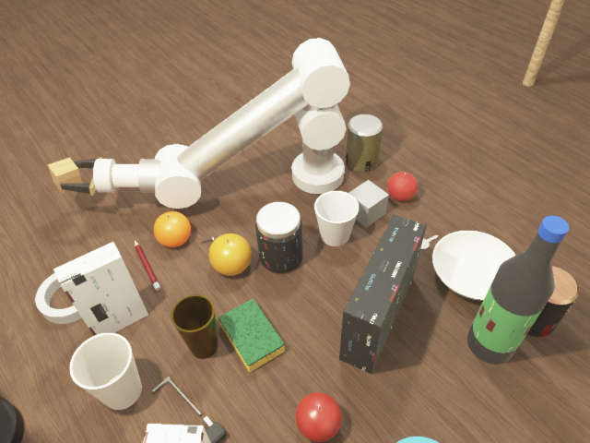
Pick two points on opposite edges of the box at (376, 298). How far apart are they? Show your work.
True size ≈ 25.3 cm
Edge pixels: (348, 363), (410, 220)
Size in the image = sqrt((410 - 348)^2 + (363 - 220)^2) = 156 px
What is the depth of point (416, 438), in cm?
71.4
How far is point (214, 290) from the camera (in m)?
0.921
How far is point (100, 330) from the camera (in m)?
0.842
